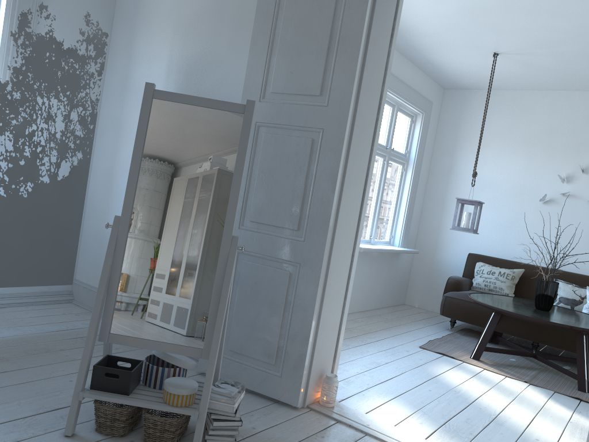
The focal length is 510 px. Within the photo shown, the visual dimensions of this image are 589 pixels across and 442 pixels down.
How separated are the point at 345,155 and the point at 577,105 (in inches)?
166

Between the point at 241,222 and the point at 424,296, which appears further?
the point at 424,296

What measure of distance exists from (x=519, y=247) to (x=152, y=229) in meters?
4.89

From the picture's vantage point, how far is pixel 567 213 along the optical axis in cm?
563

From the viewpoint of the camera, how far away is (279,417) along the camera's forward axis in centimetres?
258

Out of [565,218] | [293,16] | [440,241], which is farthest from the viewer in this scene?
[440,241]

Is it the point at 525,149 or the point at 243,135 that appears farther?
the point at 525,149

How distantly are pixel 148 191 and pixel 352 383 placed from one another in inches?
73.3

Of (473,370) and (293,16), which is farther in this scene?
(473,370)

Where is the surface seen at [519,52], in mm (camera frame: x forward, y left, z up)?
(4787, -2114, 1667)

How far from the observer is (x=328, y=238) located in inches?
104

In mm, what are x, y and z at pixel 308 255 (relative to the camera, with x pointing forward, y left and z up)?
(2684, -74, -131)

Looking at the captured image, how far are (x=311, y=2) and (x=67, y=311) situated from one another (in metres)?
2.75

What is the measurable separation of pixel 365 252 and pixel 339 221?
9.44ft

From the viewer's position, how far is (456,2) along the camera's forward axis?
3.95 m

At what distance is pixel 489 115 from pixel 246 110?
15.7 feet

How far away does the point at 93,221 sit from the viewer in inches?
157

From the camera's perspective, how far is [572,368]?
4.70m

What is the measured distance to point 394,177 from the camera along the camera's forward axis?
235 inches

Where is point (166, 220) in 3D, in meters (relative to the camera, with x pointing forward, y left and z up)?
(2.22, 0.56, 0.04)

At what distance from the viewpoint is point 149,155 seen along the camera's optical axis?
7.30 ft

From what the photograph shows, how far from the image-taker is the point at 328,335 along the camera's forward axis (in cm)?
283

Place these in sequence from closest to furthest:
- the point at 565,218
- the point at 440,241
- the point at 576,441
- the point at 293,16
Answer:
the point at 293,16 → the point at 576,441 → the point at 565,218 → the point at 440,241
